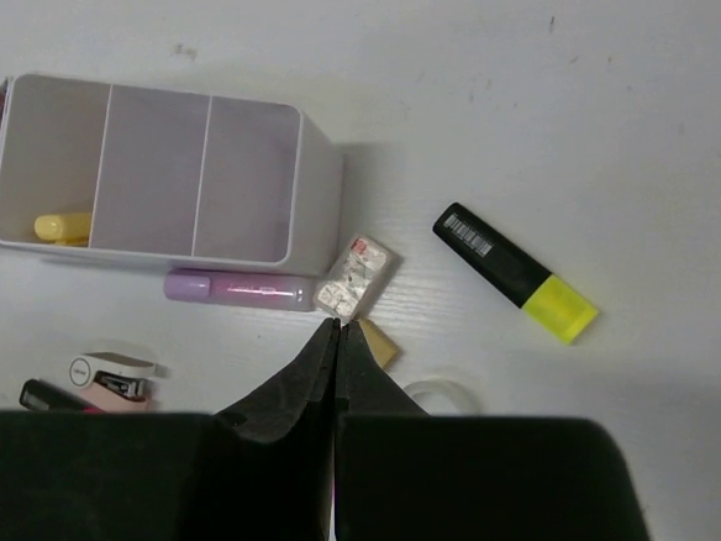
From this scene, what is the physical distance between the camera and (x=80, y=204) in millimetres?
300

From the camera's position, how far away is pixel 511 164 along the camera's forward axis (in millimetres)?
301

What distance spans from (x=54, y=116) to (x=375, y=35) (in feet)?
0.702

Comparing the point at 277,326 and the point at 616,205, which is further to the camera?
the point at 277,326

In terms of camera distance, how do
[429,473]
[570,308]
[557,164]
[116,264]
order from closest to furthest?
[429,473] → [570,308] → [557,164] → [116,264]

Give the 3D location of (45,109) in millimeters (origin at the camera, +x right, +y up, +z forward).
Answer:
(-180, 92, 273)

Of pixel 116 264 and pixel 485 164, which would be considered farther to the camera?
pixel 116 264

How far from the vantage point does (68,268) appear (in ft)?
1.356

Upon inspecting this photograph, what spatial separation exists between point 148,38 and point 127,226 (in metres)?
0.226

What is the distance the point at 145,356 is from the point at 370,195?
216 millimetres

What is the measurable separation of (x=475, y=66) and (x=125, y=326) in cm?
32.7

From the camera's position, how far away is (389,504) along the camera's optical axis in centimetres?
3.0

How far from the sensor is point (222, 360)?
35.3 centimetres

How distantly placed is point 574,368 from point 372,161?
7.20 inches

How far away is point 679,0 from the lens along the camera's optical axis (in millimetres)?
281

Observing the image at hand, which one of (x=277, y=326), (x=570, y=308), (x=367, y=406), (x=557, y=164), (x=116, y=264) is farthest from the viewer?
(x=116, y=264)

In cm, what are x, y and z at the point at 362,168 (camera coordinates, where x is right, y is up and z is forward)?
(0.1, 7.0, 33.4)

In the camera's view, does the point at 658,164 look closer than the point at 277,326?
Yes

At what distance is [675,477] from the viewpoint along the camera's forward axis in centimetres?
25.5

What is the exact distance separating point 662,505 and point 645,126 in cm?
21.0

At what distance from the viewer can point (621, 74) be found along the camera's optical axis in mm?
286

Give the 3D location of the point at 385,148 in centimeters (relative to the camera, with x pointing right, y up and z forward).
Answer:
(1.7, 8.3, 33.0)

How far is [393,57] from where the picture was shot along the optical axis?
1.103 feet
